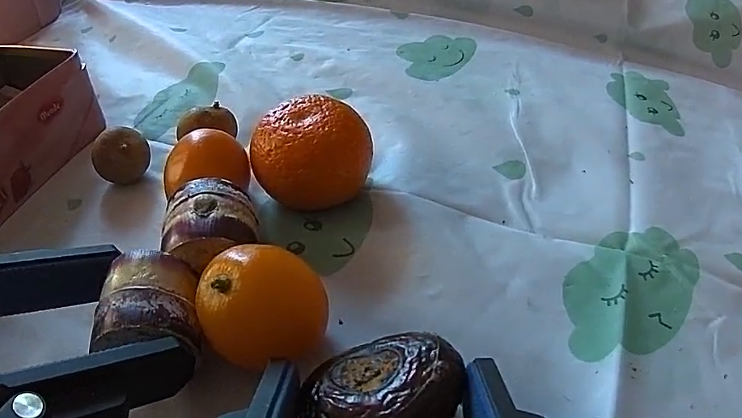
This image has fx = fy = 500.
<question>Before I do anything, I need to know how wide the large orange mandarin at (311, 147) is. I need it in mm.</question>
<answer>45 mm</answer>
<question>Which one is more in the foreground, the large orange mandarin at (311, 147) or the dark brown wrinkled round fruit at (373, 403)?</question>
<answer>The dark brown wrinkled round fruit</answer>
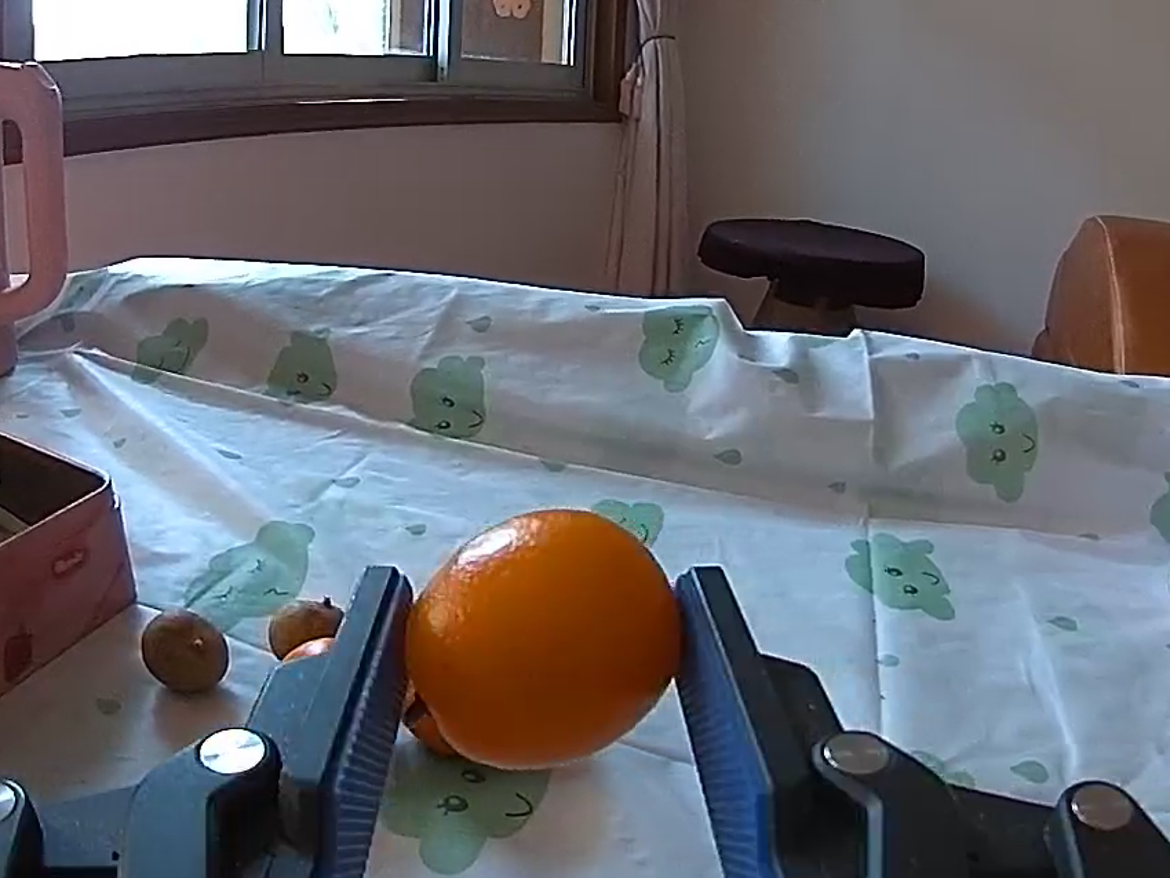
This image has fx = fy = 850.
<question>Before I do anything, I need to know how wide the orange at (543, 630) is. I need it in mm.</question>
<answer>36 mm</answer>
